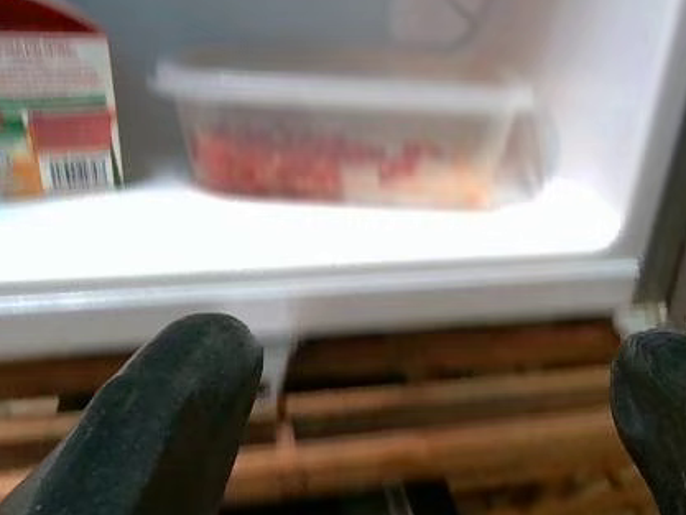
<question>Depth-wise, which is further back, pixel x=20, y=236 or pixel x=374, y=504?
[A] pixel x=20, y=236
[B] pixel x=374, y=504</question>
<answer>[B]</answer>
<question>Of pixel x=323, y=178 and pixel x=181, y=290, which sits deeper in the scene?
[A] pixel x=181, y=290
[B] pixel x=323, y=178</question>
<answer>[B]</answer>
<question>Guess how far pixel x=591, y=153 is from the lens.
[A] 32.8 cm
[B] 70.5 cm</question>
<answer>[A]</answer>
<question>Under 20 cm from the camera, pixel x=660, y=120?
[A] Yes
[B] No</question>
<answer>[B]</answer>
<question>How far off is pixel x=392, y=255 from whoever took this picture?
[A] 9.2 cm
[B] 5.2 cm
[C] 16.3 cm
[D] 28.8 cm</question>
<answer>[D]</answer>
<question>Can you measure pixel x=323, y=178 to pixel x=374, y=504?
[A] 7.2 cm
[B] 20.4 cm
[C] 12.1 cm
[D] 4.2 cm</question>
<answer>[B]</answer>
